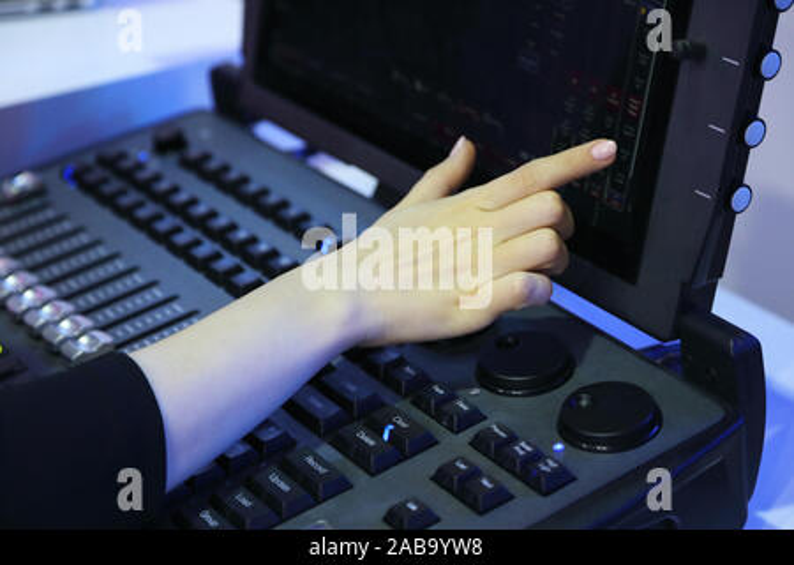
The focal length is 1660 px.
Give me the depth of the labeled key at (314, 474). Tell me briefly. Answer: About 650 millimeters.
What distance is the keyboard key at (366, 449) from the camera at? Answer in a sentence. Answer: I'd say 658 millimeters.
Please compute the straight-line distance between the keyboard key at (366, 449) and the labeled key at (314, 474). Answer in a sentence. Answer: That's roughly 23 millimeters.
Please report the distance between the lens and the point at (697, 82). Tell me briefly. Answer: Somewhere near 655 millimeters.
How far away does the point at (94, 467) sit from the point where this was shot? Answer in a sentence. Answer: I'd say 639 millimeters.
In this photo, does the point at (479, 327) lie less than 1500 millimeters from the point the shot was taken from? Answer: yep
what is distance between the point at (53, 421) and the point at (479, 327)
Tell me briefly. Answer: 182 millimeters or so.
